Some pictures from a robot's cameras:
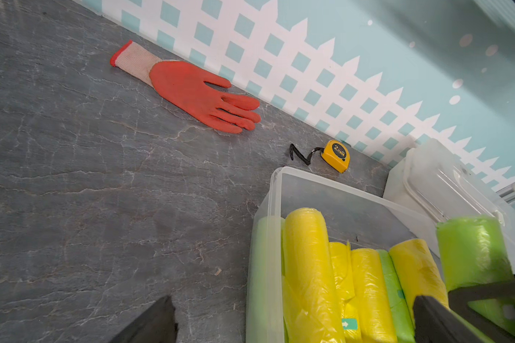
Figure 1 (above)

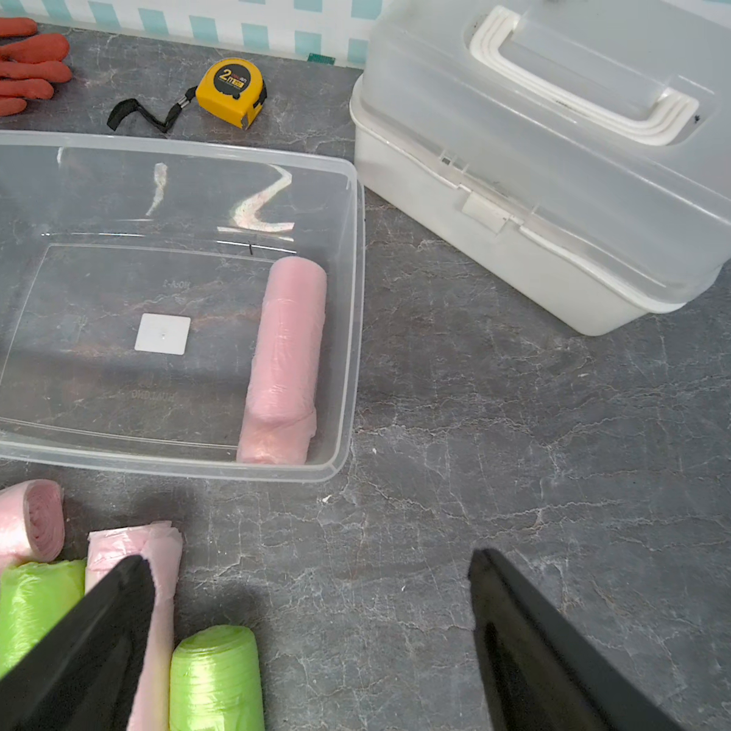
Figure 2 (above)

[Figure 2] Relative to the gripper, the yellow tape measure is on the left.
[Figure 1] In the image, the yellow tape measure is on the right.
